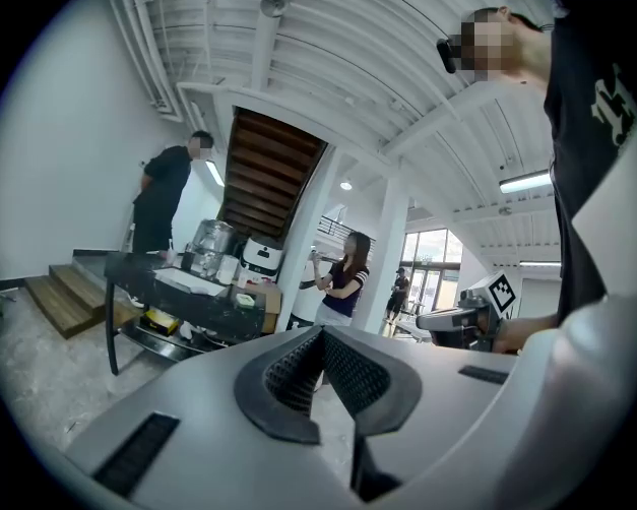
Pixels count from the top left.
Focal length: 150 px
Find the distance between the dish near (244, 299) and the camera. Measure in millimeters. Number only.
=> 839
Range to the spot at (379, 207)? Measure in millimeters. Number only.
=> 6049
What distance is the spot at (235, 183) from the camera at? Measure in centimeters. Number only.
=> 226.7
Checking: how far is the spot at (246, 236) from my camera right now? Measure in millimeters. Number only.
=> 3011
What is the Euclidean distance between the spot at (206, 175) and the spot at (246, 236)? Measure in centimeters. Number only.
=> 233.6
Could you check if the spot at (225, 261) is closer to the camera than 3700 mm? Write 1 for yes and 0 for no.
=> 1
